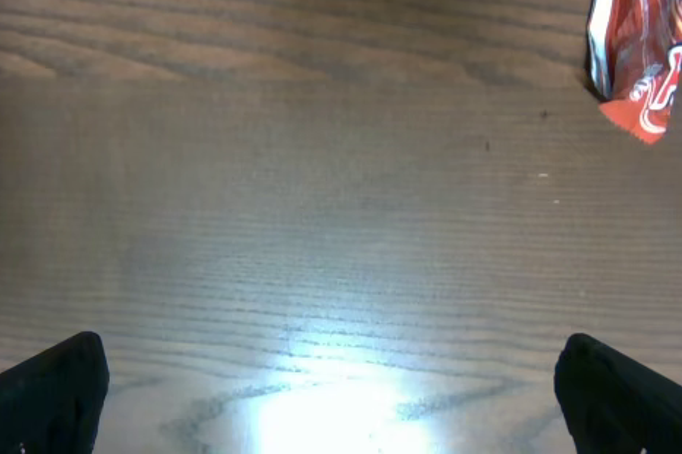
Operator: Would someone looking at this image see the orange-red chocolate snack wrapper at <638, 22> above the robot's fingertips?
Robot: yes
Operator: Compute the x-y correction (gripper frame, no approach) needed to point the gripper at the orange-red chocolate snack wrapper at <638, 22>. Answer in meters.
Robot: 0.180m to the right and 0.041m up
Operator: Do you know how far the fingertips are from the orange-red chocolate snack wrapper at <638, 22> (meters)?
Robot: approximately 0.286m
